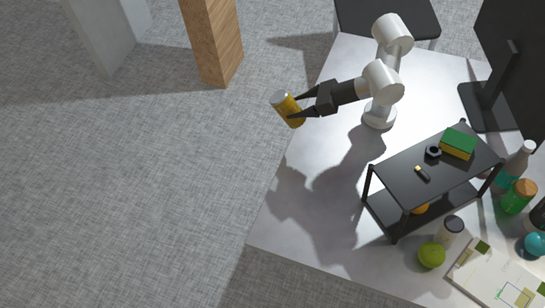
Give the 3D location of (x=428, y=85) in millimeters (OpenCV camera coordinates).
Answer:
(565, -247, 1612)

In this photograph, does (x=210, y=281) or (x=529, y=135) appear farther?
(x=210, y=281)

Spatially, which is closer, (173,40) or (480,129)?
(480,129)

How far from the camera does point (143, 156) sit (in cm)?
228.5

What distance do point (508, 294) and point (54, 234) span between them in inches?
73.72

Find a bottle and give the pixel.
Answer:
(513, 169)

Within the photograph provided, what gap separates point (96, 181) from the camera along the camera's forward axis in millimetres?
2224

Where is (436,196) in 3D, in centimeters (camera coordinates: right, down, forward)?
(42.1, 10.8, 114.9)

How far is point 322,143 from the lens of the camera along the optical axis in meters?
1.509

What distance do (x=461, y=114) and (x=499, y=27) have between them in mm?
300

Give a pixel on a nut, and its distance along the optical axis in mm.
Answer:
(434,148), 1216 mm

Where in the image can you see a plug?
[422,173]

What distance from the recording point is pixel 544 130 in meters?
1.224

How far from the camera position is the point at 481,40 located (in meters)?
1.548

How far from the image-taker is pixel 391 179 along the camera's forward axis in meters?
1.185

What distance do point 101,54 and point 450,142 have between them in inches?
78.41

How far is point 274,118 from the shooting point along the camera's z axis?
7.742 ft

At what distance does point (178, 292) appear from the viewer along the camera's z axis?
1.890 metres

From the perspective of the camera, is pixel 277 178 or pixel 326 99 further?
pixel 277 178

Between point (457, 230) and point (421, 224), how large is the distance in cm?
15.0

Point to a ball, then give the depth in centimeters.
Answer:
[535, 243], 121.0 centimeters
